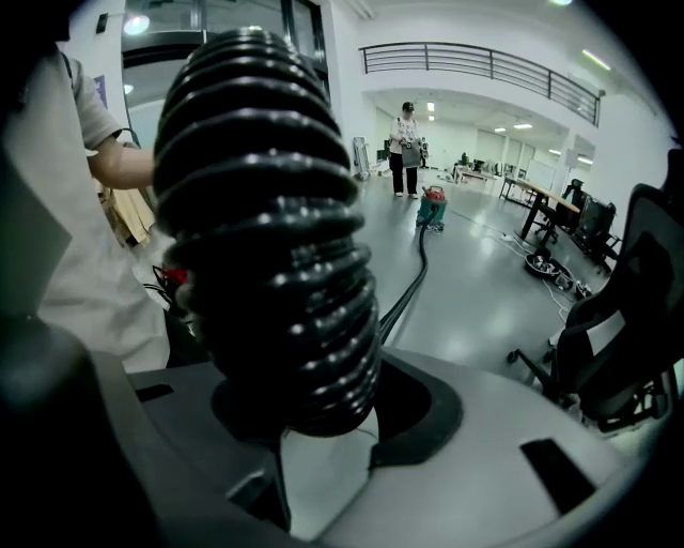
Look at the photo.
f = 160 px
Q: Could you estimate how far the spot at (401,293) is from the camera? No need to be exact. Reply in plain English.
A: Somewhere near 4 ft.
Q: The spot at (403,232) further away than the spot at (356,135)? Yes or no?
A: no
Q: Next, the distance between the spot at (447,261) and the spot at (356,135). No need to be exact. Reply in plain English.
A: Approximately 13 ft.
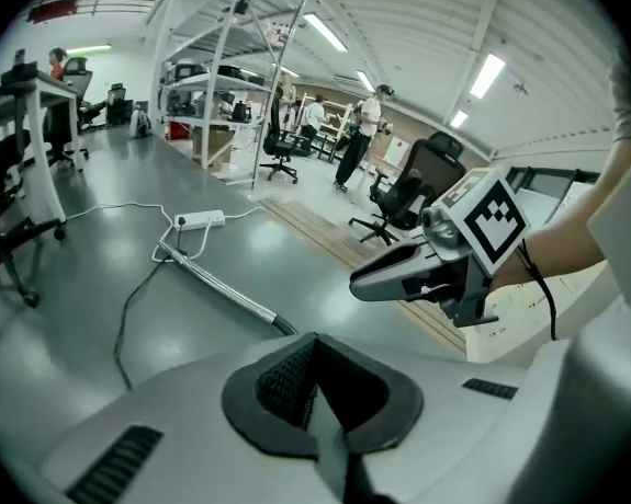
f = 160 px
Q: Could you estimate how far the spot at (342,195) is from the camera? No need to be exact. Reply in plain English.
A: Somewhere near 8 ft.
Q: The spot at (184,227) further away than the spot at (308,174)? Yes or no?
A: no
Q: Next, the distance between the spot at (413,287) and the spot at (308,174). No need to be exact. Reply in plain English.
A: Approximately 10 ft.
